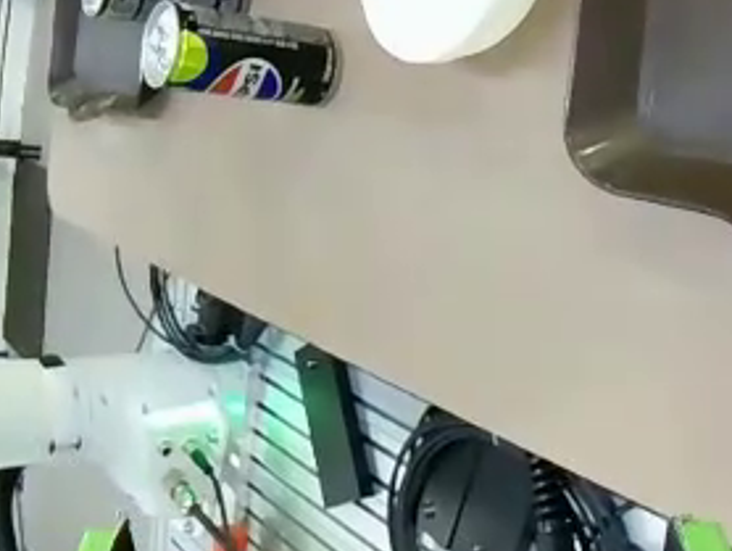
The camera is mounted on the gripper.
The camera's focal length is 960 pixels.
Q: Give the 3D distance separating the point at 683,359 and the point at 601,528. Use inches. Just the number.
A: 9.9
Q: How far away does the point at 451,125 sit from the point where this was shot? Use inches. Just the number.
A: 20.0
Q: Estimate how far from the lens the point at 72,296 is. Use inches. Just the number.
A: 153.8
Q: Who's farther from the camera here, the point at 567,391 or the point at 80,388?
A: point at 80,388
